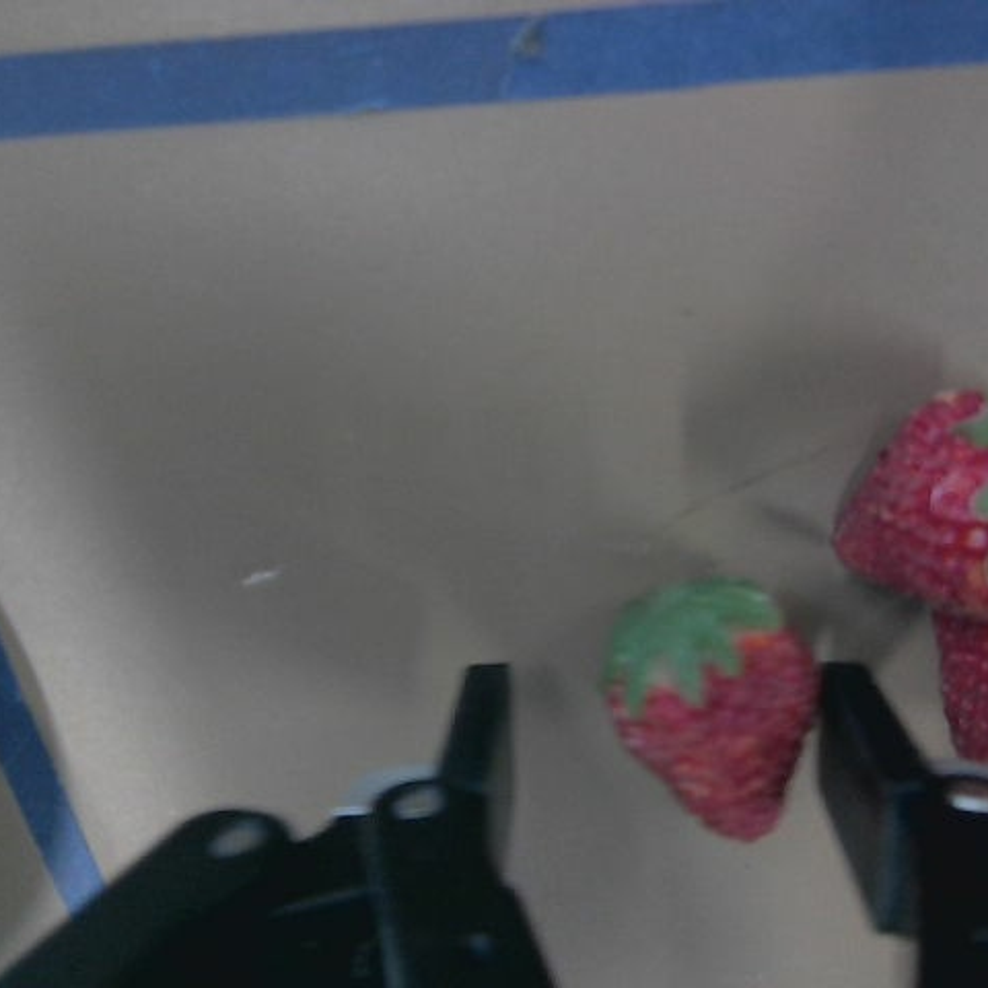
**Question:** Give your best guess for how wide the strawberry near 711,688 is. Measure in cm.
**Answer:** 3

